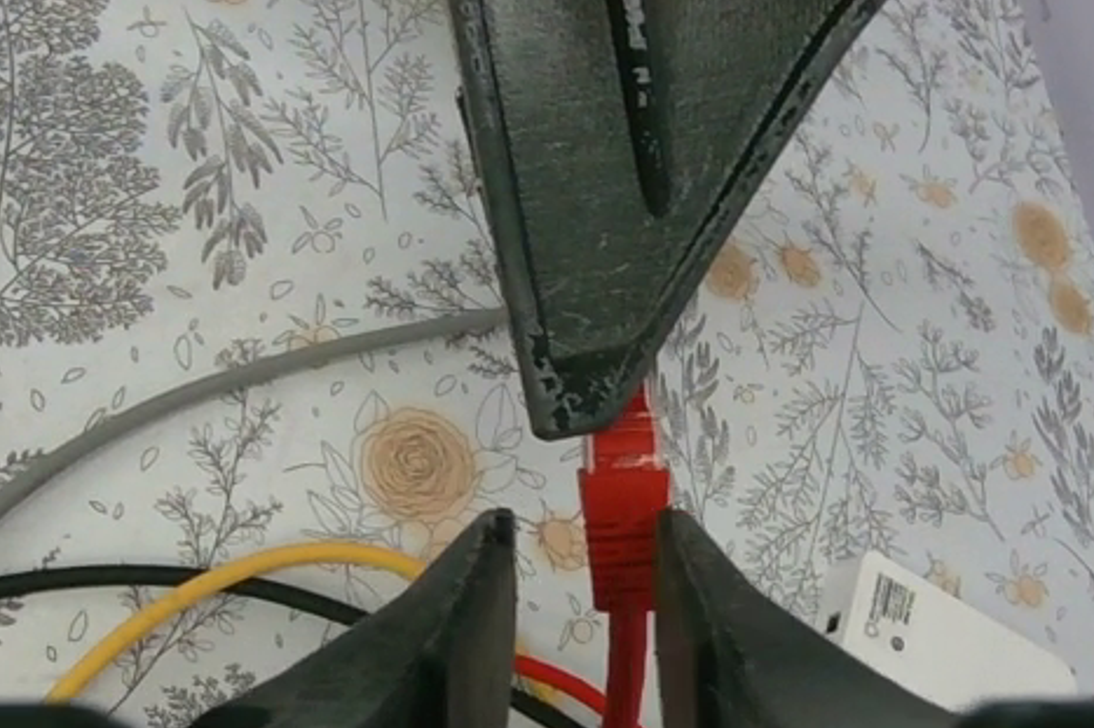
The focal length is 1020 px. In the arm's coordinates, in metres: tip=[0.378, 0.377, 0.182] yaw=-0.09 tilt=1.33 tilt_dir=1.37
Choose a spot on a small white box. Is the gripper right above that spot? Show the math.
Small white box: at (903, 626)
Going straight down, the gripper lands at: (580, 533)
Gap right in the image ≈ 0.191 m
Gap up in the image ≈ 0.035 m (as if seen from straight overhead; perspective puts the point's pixel below the landing spot)
Image right, in the arm's axes = (cos(yaw), sin(yaw)) = (cos(-0.09), sin(-0.09)) = (0.996, -0.090)
Image up, in the arm's axes = (-sin(yaw), cos(yaw)) = (0.090, 0.996)
Move = gap right × image right + gap up × image up = 0.191 × (0.996, -0.090) + 0.035 × (0.090, 0.996) = (0.193, 0.018) m
Target = tip + move = (0.378, 0.377) + (0.193, 0.018) = (0.571, 0.395) m
Length of the move = √(0.193² + 0.018²) = 0.194 m
Lined up (within 0.02 m)? 0.194 ≥ 0.02, so no
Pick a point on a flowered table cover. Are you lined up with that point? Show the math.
Flowered table cover: at (62, 76)
Going straight down, the gripper lands at: (580, 533)
Gap right in the image ≈ -0.114 m
Gap up in the image ≈ 0.194 m
Image right, in the arm's axes = (cos(yaw), sin(yaw)) = (cos(-0.09), sin(-0.09)) = (0.996, -0.090)
Image up, in the arm's axes = (-sin(yaw), cos(yaw)) = (0.090, 0.996)
Move = gap right × image right + gap up × image up = -0.114 × (0.996, -0.090) + 0.194 × (0.090, 0.996) = (-0.096, 0.203) m
Target = tip + move = (0.378, 0.377) + (-0.096, 0.203) = (0.282, 0.580) m
Length of the move = √((-0.096)² + 0.203²) = 0.225 m
Lined up (within 0.02 m)? 0.225 ≥ 0.02, so no
